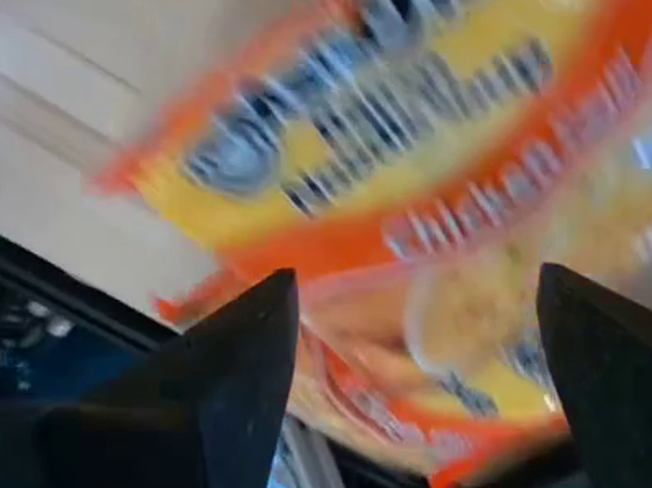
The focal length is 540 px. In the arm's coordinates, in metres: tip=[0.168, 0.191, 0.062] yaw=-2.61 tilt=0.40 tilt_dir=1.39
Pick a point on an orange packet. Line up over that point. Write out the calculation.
Orange packet: at (466, 187)
Going straight down, the gripper lands at: (436, 224)
Gap right in the picture ≈ 0.005 m
Gap up in the picture ≈ 0.010 m
Picture right, in the arm's axes = (cos(yaw), sin(yaw)) = (cos(-2.61), sin(-2.61)) = (-0.862, -0.507)
Picture up, in the arm's axes = (-sin(yaw), cos(yaw)) = (0.507, -0.862)
Move = gap right × picture right + gap up × picture up = 0.005 × (-0.862, -0.507) + 0.010 × (0.507, -0.862) = (0.001, -0.011) m
Target = tip + move = (0.168, 0.191) + (0.001, -0.011) = (0.169, 0.180) m
Distance to move = √(0.001² + (-0.011)²) = 0.011 m
Lined up to begin with (within 0.02 m)? 0.011 < 0.02, so yes
